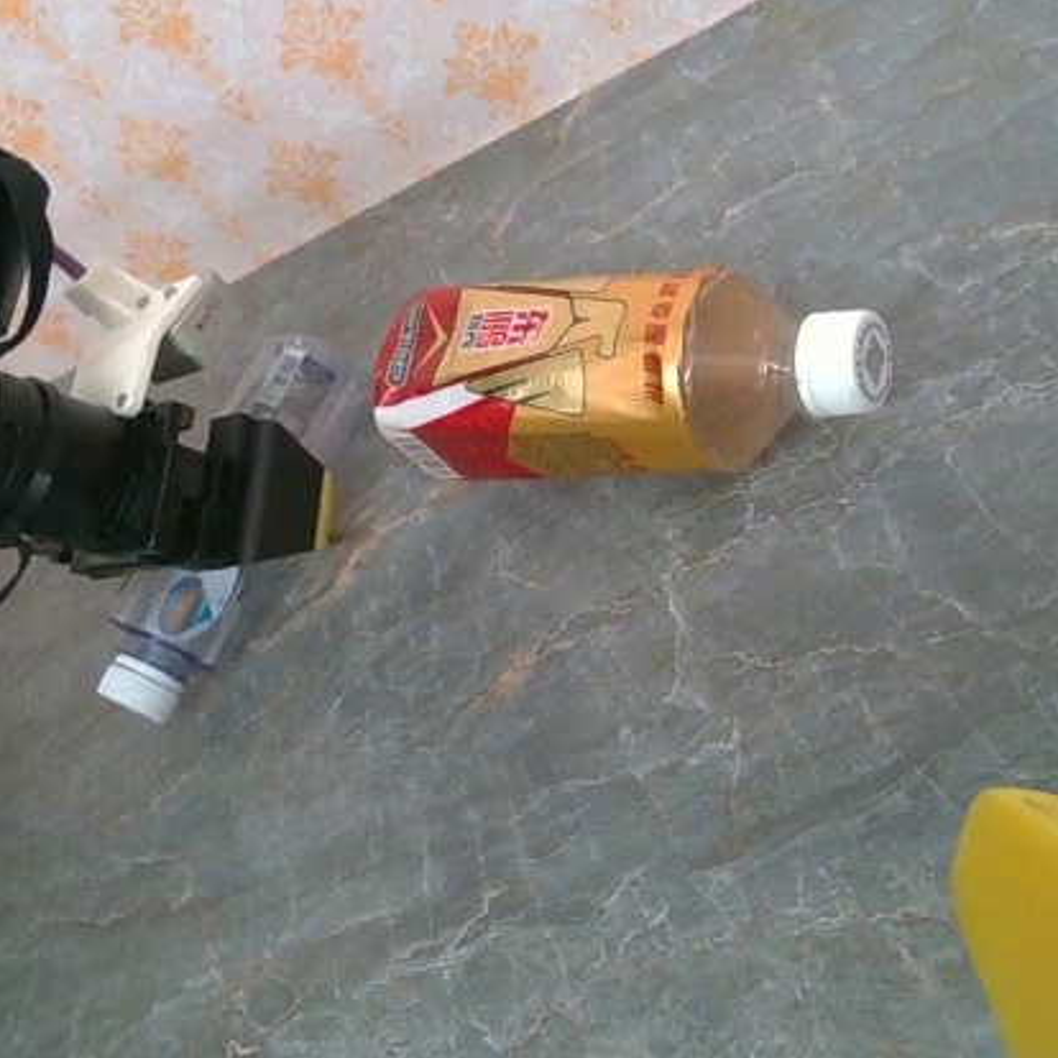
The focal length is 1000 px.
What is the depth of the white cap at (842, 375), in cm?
28.4
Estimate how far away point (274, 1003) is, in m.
0.323
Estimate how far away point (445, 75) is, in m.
0.554
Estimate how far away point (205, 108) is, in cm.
59.6
